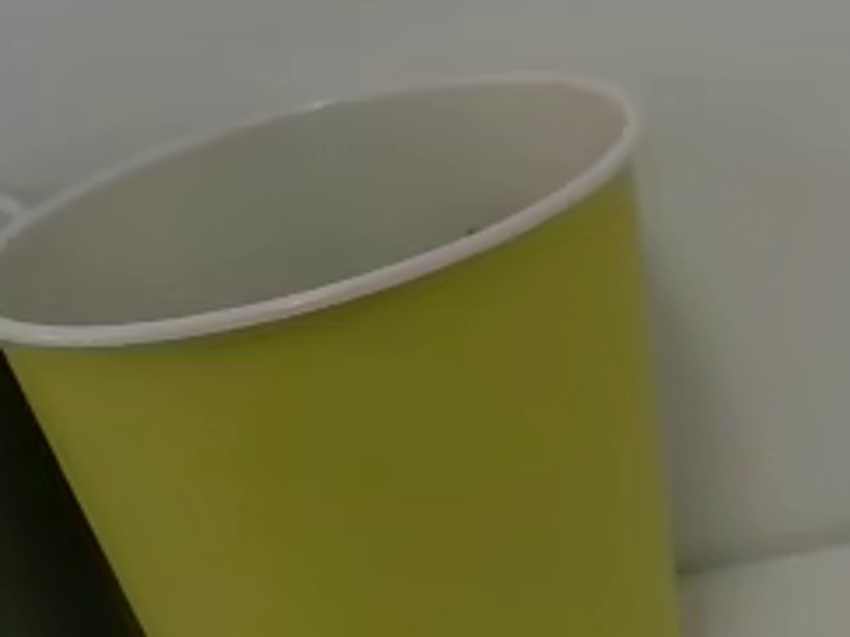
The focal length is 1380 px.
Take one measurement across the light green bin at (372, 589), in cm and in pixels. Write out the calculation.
Actual size ~ 16.8 cm
Edges: (105, 551), (666, 499)
Apparent size = sqrt((666 - 105)**2 + (551 - 499)**2) = 563 px
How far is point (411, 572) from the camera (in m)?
0.365
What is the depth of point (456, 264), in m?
0.326
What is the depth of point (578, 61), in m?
0.501
